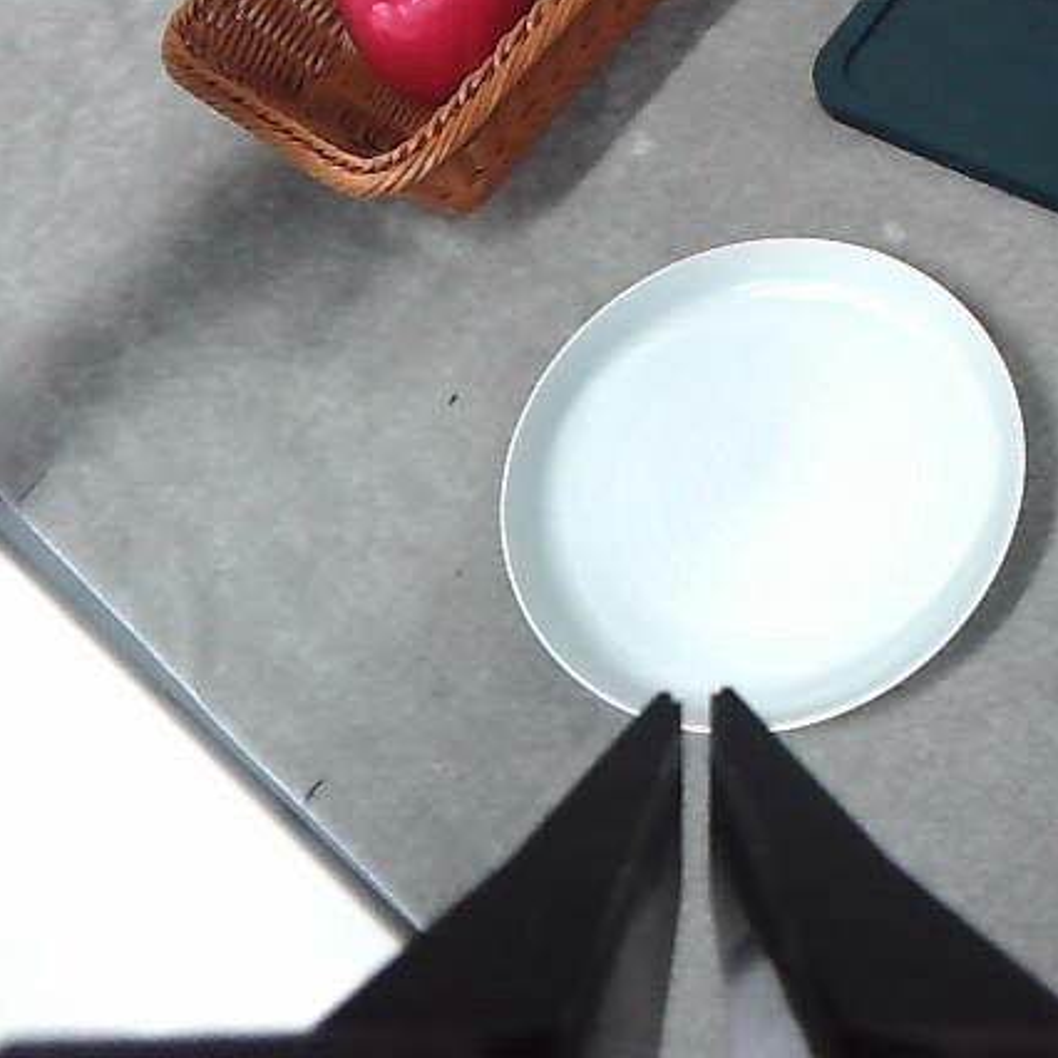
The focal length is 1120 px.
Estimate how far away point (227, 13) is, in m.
0.531
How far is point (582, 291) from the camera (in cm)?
46.4
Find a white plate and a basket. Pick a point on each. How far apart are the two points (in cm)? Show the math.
White plate: pixel (761, 497), depth ~ 39.6 cm
Basket: pixel (259, 45), depth ~ 54.7 cm
Difference in the image plane ~ 31.8 cm
Depth difference = 54.7 - 39.6 = 15.1 cm
Total distance = sqrt(difference in the image plane**2 + depth difference**2) = sqrt(31.8**2 + 15.1**2) = 35.2 cm
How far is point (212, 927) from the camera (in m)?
0.396
